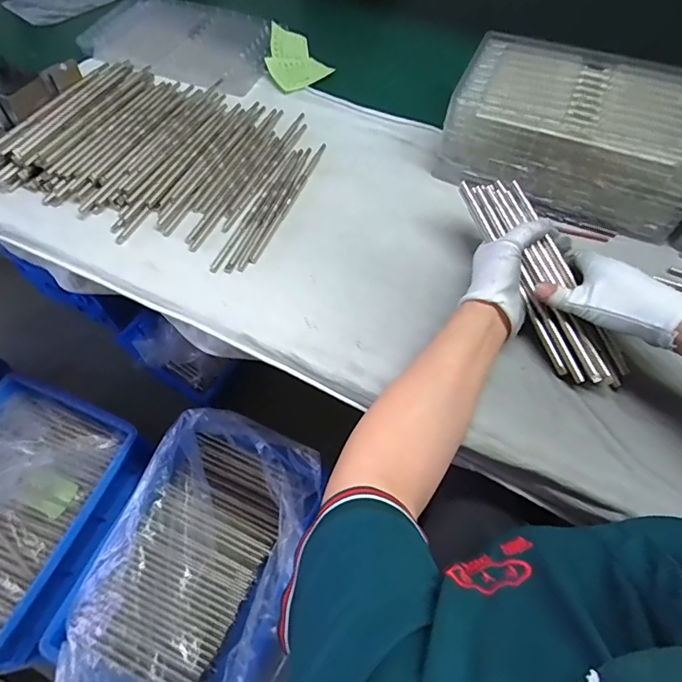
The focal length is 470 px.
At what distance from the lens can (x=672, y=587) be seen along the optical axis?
0.23 m

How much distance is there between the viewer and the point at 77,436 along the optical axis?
0.88 metres

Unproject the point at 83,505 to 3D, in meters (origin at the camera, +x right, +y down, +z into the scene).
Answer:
(-0.440, 0.279, 0.814)

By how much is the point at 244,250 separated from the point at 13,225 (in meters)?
0.27

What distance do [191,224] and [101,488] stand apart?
54.4 cm

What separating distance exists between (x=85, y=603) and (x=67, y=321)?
1021 millimetres

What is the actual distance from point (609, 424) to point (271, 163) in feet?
1.56

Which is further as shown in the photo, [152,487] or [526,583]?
[152,487]

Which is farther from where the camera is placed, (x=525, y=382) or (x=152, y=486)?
(x=152, y=486)

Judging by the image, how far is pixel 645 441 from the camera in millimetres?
414

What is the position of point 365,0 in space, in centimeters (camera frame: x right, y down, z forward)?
(5.6, -76.5, 100.9)

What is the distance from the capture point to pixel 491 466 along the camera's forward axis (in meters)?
0.43

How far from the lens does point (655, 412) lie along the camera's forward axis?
16.87 inches

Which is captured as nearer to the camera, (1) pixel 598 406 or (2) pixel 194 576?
(1) pixel 598 406

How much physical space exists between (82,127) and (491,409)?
0.57 m

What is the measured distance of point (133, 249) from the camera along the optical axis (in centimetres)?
51.4

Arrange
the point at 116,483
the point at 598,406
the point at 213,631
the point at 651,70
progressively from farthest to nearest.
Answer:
the point at 116,483, the point at 213,631, the point at 651,70, the point at 598,406

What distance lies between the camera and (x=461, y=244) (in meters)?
0.54

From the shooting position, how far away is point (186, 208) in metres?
0.54

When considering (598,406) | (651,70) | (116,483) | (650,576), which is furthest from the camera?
(116,483)

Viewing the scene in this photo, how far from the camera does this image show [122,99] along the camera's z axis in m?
0.60

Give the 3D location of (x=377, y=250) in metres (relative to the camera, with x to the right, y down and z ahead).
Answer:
(0.040, -0.100, 0.511)

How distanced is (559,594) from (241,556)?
0.68 meters
